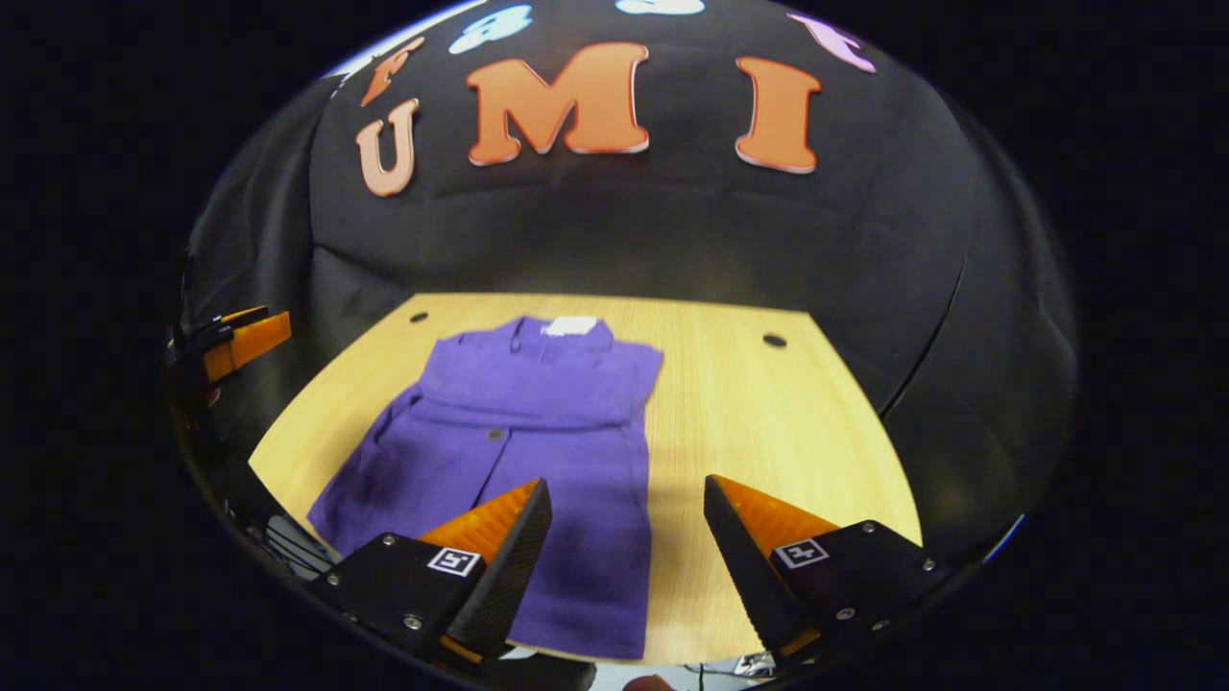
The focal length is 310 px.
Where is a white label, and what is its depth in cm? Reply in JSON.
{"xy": [569, 324], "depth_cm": 62.4}
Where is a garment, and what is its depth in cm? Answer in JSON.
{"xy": [518, 411], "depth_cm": 38.4}
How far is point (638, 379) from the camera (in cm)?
46.5
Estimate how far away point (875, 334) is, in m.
0.570
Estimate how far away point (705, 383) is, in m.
0.465
